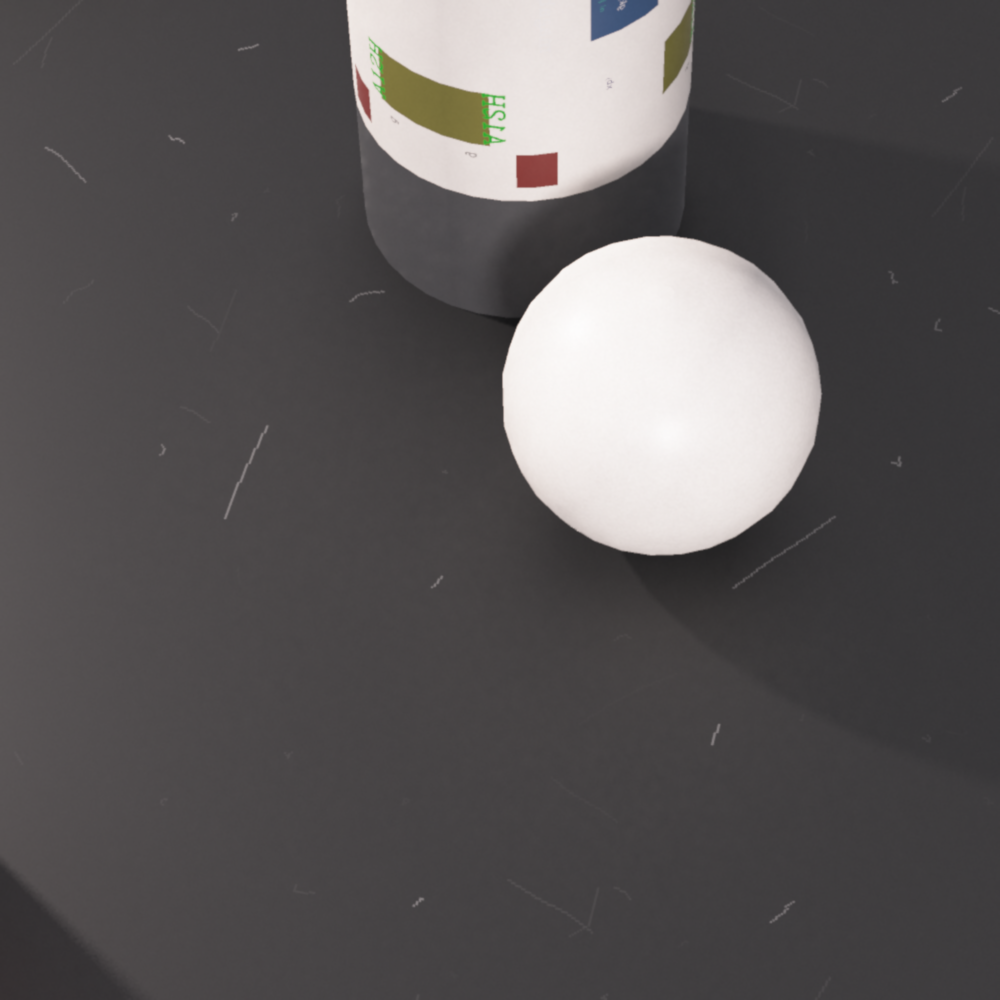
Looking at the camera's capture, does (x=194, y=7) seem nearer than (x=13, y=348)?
No

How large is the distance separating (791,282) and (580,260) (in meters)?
0.084

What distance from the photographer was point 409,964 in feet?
1.844

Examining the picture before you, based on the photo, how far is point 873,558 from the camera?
61.7 cm

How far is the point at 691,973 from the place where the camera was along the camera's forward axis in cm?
56.0

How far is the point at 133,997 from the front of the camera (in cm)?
55.9

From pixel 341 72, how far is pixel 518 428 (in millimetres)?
153

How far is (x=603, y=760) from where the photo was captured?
0.588 meters

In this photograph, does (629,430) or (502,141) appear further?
(502,141)

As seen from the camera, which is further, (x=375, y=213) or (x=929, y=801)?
(x=375, y=213)

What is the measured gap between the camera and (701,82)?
701 mm

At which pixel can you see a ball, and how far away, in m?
(661, 395), 0.568 m

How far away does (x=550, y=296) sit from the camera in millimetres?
589

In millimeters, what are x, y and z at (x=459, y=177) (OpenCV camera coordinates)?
(-9, -70, 624)

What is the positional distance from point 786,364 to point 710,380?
0.063ft

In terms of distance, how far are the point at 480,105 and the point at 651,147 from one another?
0.047 m

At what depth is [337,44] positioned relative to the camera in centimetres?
71.1

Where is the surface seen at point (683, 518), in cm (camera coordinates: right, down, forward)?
(3.7, 0.4, 58.1)
